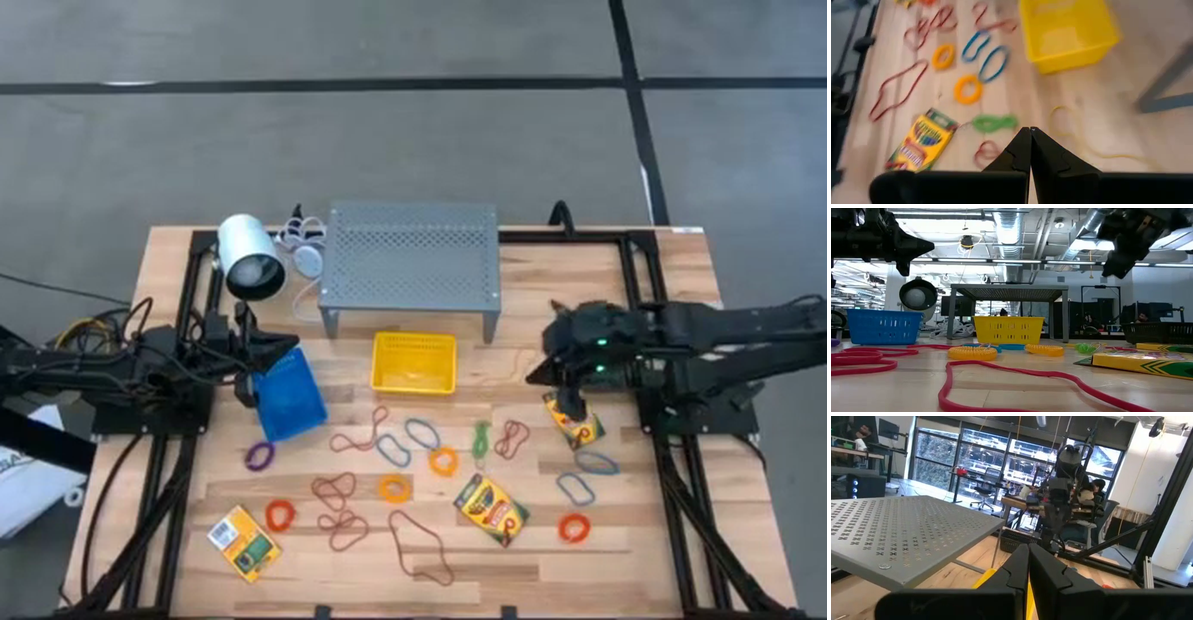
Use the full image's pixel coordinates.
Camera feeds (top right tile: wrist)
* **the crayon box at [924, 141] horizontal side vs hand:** left
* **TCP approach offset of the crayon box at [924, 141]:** 150 mm
